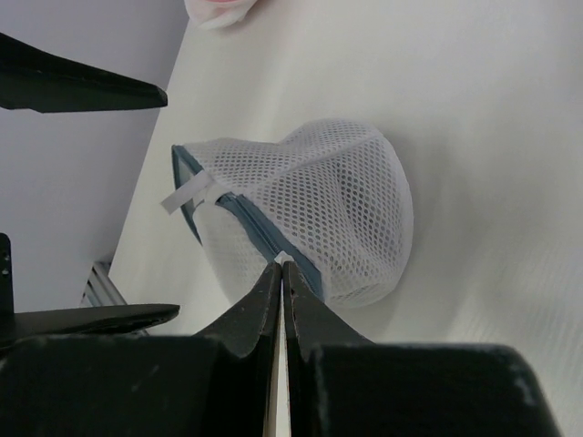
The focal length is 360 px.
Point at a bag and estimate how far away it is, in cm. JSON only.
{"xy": [321, 196], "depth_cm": 20.0}
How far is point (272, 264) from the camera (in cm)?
14.1
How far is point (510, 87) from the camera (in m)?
0.24
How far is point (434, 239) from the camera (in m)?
0.26
